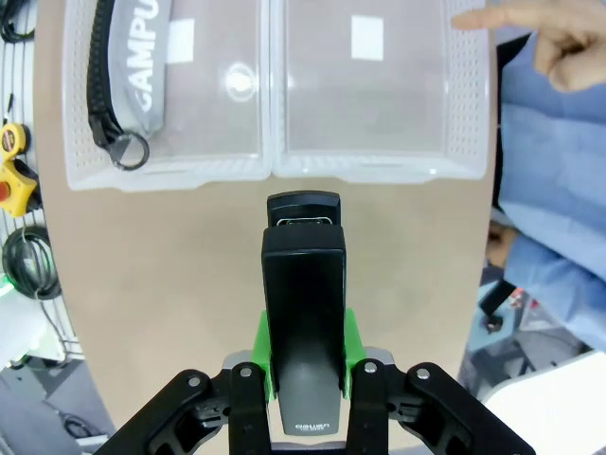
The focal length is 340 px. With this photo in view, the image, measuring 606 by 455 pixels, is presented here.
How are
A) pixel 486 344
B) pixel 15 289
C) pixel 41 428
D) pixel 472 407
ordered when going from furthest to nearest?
pixel 41 428 > pixel 486 344 > pixel 15 289 > pixel 472 407

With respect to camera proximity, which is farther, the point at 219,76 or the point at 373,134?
the point at 373,134

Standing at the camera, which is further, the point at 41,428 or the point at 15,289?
the point at 41,428

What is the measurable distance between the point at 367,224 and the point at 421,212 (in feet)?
0.226

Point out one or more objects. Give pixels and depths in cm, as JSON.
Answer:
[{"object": "small black stapler", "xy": [304, 284], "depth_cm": 10.6}, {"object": "pouch", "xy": [142, 66], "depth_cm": 29.7}]

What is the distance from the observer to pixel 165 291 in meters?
0.416

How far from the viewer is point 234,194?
38.3 centimetres

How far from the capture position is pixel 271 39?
0.872 feet

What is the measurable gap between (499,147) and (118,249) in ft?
1.744

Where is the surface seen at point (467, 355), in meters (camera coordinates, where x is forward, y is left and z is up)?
(1.595, -0.865, -0.642)

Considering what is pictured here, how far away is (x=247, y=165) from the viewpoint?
0.326 m

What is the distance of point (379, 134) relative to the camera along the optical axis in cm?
36.7

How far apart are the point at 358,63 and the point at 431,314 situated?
0.336 meters

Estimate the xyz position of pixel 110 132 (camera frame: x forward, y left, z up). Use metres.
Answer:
(0.278, 0.181, 0.096)

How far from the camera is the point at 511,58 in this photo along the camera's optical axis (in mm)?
375

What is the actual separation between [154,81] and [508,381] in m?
0.736

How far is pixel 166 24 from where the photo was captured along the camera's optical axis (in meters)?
0.310

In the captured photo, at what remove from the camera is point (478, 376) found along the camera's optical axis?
1.494m
